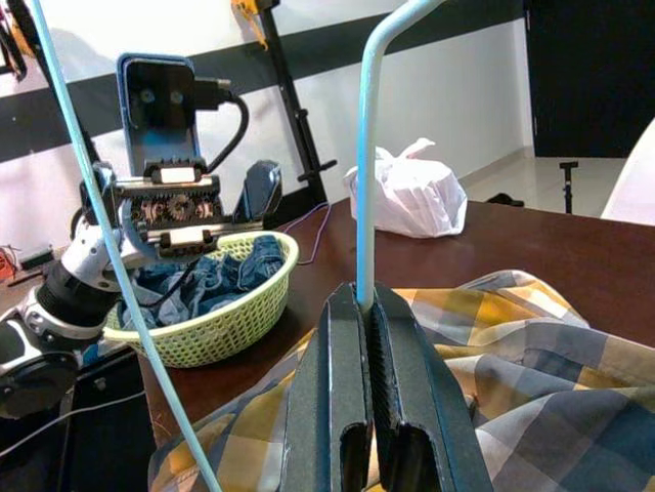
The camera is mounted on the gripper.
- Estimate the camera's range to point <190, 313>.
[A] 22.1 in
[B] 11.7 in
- A
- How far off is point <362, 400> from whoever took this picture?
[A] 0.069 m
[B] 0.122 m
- A
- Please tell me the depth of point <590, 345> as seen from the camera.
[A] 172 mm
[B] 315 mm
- B
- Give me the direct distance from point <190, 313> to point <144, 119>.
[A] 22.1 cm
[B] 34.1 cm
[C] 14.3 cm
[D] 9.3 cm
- B
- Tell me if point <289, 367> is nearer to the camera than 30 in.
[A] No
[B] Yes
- B
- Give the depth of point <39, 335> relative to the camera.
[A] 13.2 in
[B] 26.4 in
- A
